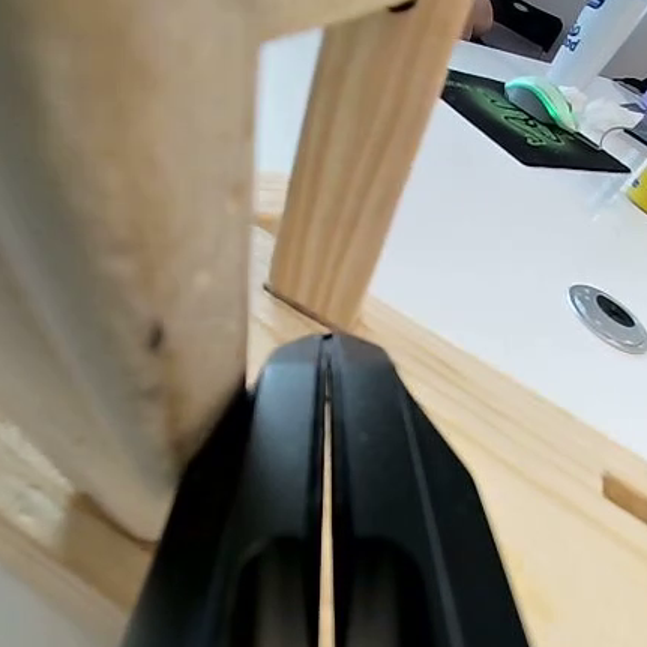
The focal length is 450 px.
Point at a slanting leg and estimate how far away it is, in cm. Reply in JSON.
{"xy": [379, 77], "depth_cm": 12.5}
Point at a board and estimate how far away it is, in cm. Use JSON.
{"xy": [632, 574], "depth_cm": 14.0}
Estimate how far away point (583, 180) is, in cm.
51.2
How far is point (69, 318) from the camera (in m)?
0.058
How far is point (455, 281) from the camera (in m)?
0.266
